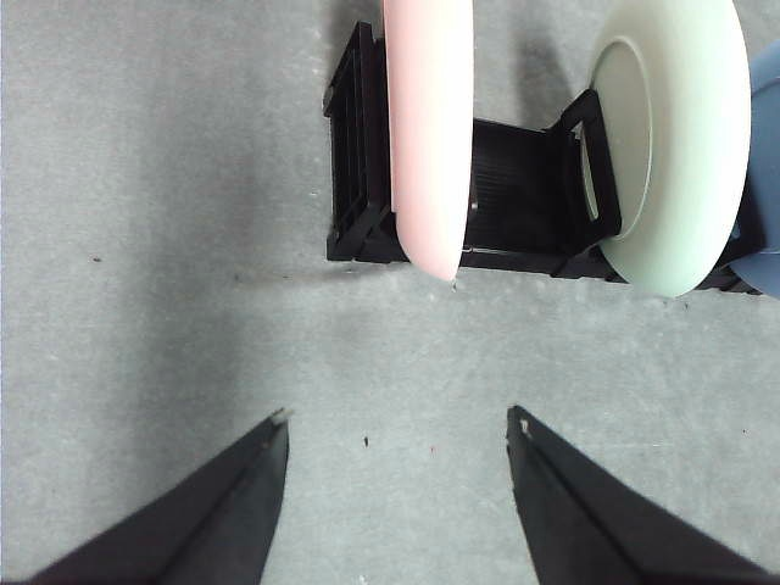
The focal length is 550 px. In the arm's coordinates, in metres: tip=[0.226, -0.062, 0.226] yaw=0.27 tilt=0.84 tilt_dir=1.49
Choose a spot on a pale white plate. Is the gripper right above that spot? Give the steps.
Pale white plate: pixel (670, 76)
Going straight down, the gripper lands at: (265, 492)
Error right in the picture ~ 0.150 m
Error up in the picture ~ 0.182 m
Picture right, in the arm's axes = (cos(yaw), sin(yaw)) = (cos(0.27), sin(0.27)) = (0.964, 0.267)
Picture up, in the arm's axes = (-sin(yaw), cos(yaw)) = (-0.267, 0.964)
Move = error right * picture right + error up * picture up = 0.150 * (0.964, 0.267) + 0.182 * (-0.267, 0.964) = (0.096, 0.215) m
Target = tip + move = (0.226, -0.062) + (0.096, 0.215) = (0.322, 0.153) m
Length of the move = sqrt(0.096**2 + 0.215**2) = 0.235 m
Lined up (within 0.02 m)? 0.235 >= 0.02, so no
